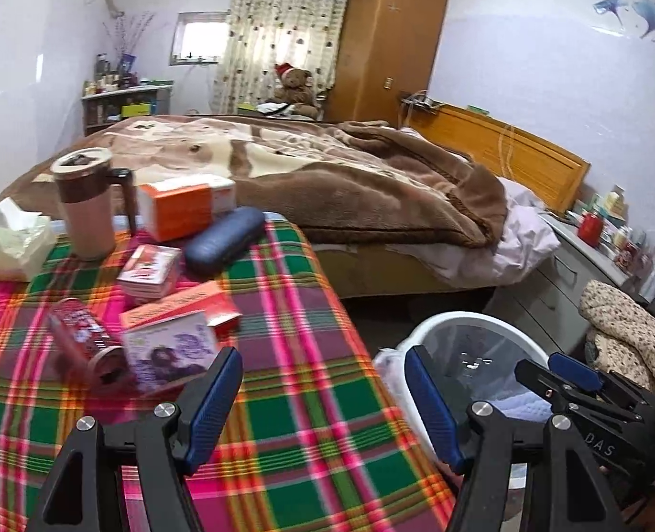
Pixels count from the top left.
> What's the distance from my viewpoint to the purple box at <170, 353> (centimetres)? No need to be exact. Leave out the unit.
19
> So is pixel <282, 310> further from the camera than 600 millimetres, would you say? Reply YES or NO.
NO
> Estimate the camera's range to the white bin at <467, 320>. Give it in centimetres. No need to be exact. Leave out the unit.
35
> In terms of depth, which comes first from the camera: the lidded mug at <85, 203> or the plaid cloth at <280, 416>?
plaid cloth
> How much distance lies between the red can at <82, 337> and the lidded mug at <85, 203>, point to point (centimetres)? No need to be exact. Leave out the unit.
19
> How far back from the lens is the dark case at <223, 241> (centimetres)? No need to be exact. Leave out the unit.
35
